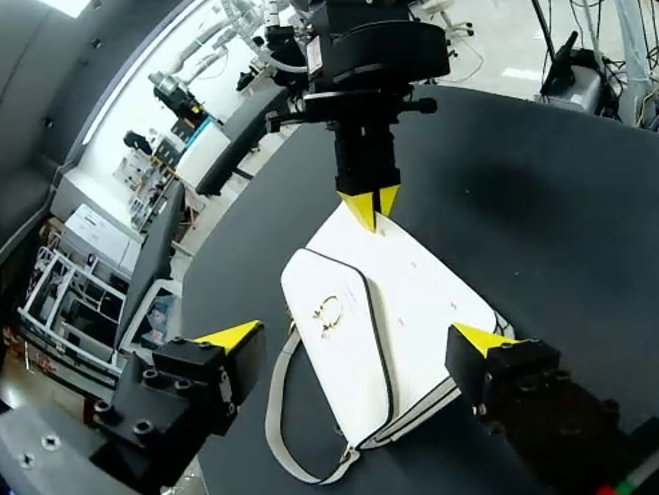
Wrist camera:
Quick one: depth of the point at (562, 86)?
A: 597 millimeters
B: 417 millimeters

A

Can you tell me whether the point at (126, 188) or the point at (142, 370) is closer to the camera?
A: the point at (142, 370)
B: the point at (126, 188)

A

How far away from the viewer does the point at (320, 182) sit?
A: 811 millimeters
B: 464 millimeters
C: 265 millimeters

B

